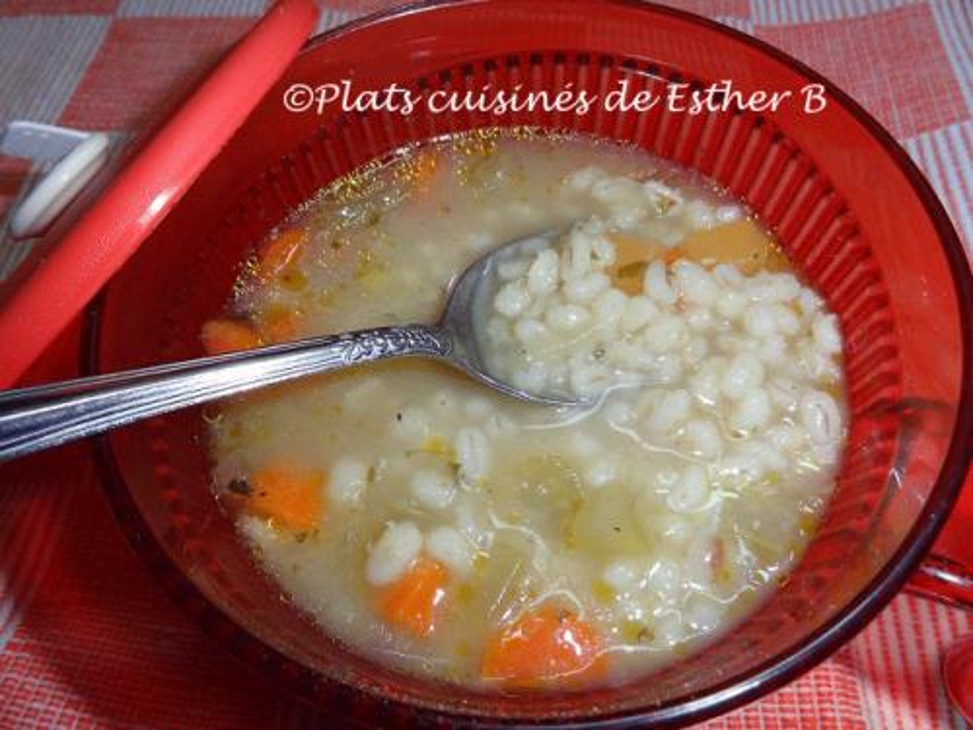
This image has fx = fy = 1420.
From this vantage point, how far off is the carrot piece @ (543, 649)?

Maybe 25 centimeters.

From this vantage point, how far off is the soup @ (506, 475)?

Maybe 27 centimeters.

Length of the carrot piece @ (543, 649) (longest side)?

Approximately 2 centimeters.

